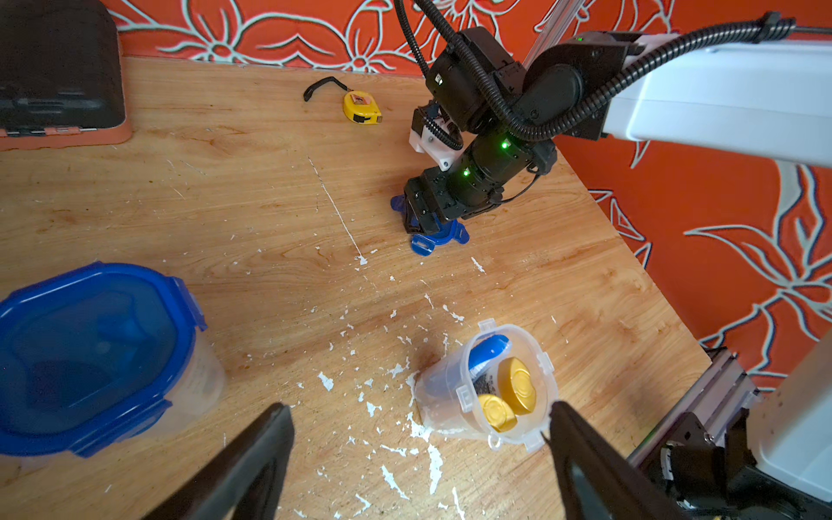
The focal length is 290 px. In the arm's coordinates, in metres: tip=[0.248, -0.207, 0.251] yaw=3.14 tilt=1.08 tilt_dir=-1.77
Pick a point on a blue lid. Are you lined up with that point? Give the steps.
Blue lid: at (96, 329)
Going straight down, the gripper lands at: (337, 441)
Error right in the picture: about -0.142 m
Error up in the picture: about 0.041 m
Picture right, in the arm's axes = (cos(yaw), sin(yaw)) = (cos(3.14), sin(3.14)) = (-1.000, 0.002)
Picture up, in the arm's axes = (-sin(yaw), cos(yaw)) = (-0.002, -1.000)
Move = error right * picture right + error up * picture up = -0.142 * (-1.000, 0.002) + 0.041 * (-0.002, -1.000) = (0.142, -0.041) m
New position = tip + move = (0.248, -0.207) + (0.142, -0.041) = (0.390, -0.248) m
Distance to move = sqrt(0.142^2 + (-0.041)^2) = 0.148 m
Lined up (within 0.02 m)? 0.148 >= 0.02, so no
